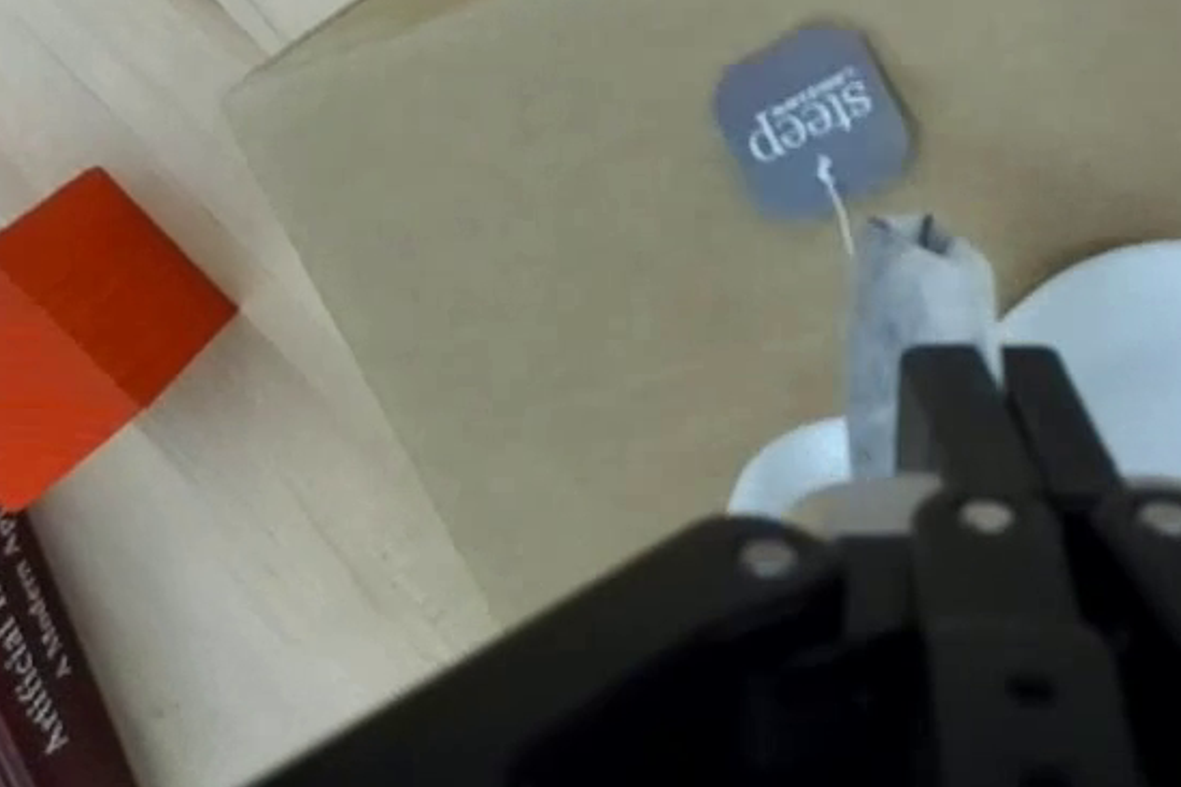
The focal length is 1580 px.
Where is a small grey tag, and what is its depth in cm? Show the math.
Location: (805, 102)
Endpoints: (736, 160), (888, 84)
Size in the image = √((888 − 736)² + (160 − 84)²) = 170 px
Real size ≈ 2.8 cm
Depth = focal length × real size ÷ size in the image = 1580 × 2.8 ÷ 170 = 26.0 cm
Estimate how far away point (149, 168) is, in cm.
38.5
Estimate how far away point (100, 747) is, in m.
0.457
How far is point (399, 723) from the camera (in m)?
0.100
